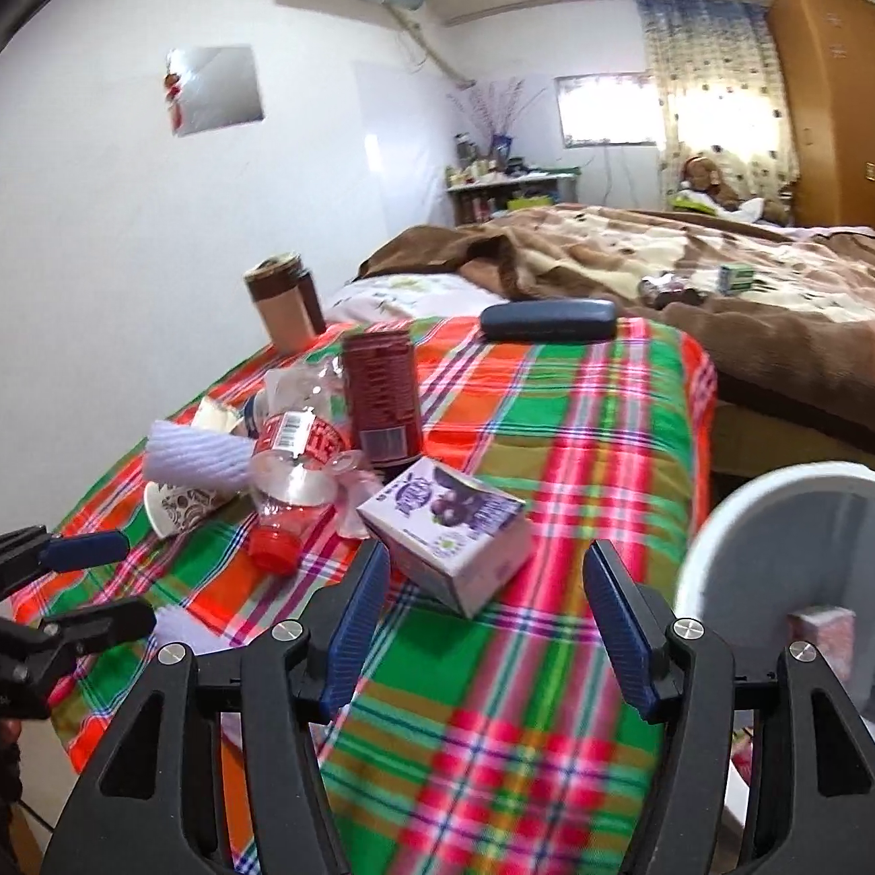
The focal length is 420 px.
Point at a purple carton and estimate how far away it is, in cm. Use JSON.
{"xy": [449, 532], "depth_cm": 17.7}
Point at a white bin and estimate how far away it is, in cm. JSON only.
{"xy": [715, 532], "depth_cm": 18.7}
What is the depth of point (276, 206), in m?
1.23
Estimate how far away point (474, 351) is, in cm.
41.5
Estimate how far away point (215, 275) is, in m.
1.09
